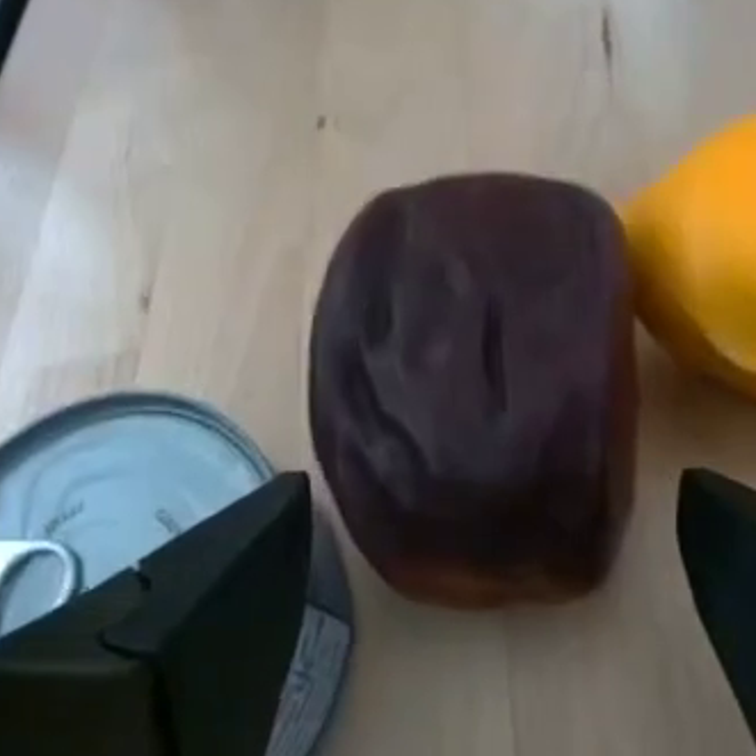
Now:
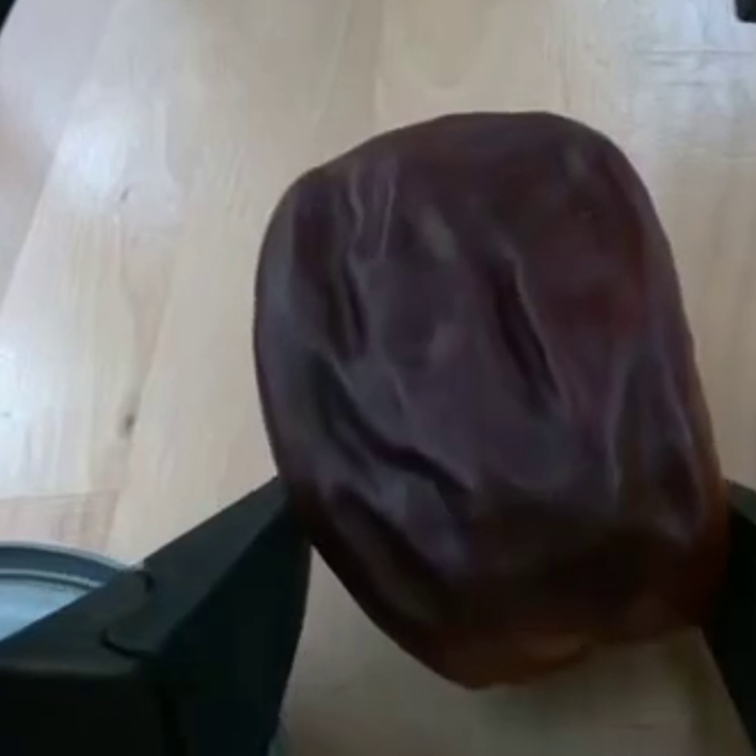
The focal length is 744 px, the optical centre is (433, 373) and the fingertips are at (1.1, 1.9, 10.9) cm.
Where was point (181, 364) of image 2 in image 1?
[181, 261]
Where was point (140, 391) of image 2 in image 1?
[152, 282]
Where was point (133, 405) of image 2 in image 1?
[147, 291]
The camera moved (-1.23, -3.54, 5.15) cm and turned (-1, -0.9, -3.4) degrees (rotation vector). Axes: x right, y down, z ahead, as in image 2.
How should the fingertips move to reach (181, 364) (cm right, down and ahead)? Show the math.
In image 1: (181, 261)
Lens distortion: small
Corrected for the turn = (181, 261) rotated by (1, 0.9, 3.4) degrees = (201, 234)
Disparity in y = 234 − 364 = -130 px
Pixels from centre = 234 − 373 = -139 px
Depth = (focal length × move down − pixels from centre × move ahead) ÷ disparity = (744 × (-3.54) − (-139) × 5.15) ÷ (-130) = (-2633.76 − (-715.85)) ÷ (-130) = -1917.91 ÷ (-130) = 14.8 cm
Right of the camera = (x − centre x) × depth ÷ focal length = (181 − 433) × 14.8 ÷ 744 = -5.0 cm
Down from the camera = (y − centre y) × depth ÷ focal length = (364 − 373) × 14.8 ÷ 744 = -0.2 cm
From the fingertips = (right, down, depth) − fingertips = (-5.0, -0.2, 14.8) − (1.1, 1.9, 10.9) = (-6.1, -2.1, 3.9) cm
Between the fingers? no
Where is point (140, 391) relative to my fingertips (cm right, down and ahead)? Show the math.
In image 1: (152, 282)
Lens distortion: small
Corrected for the turn = (152, 282) rotated by (1, 0.9, 3.4) degrees = (171, 253)
Disparity in y = 253 − 391 = -138 px
Pixels from centre = 253 − 373 = -120 px
Depth = (focal length × move down − pixels from centre × move ahead) ÷ disparity = (744 × (-3.54) − (-120) × 5.15) ÷ (-138) = (-2633.76 − (-618)) ÷ (-138) = -2015.76 ÷ (-138) = 14.6 cm
Right of the camera = (x − centre x) × depth ÷ focal length = (140 − 433) × 14.6 ÷ 744 = -5.7 cm
Down from the camera = (y − centre y) × depth ÷ focal length = (391 − 373) × 14.6 ÷ 744 = 0.4 cm
From the fingertips = (right, down, depth) − fingertips = (-5.7, 0.4, 14.6) − (1.1, 1.9, 10.9) = (-6.8, -1.5, 3.7) cm
Between the fingers? no
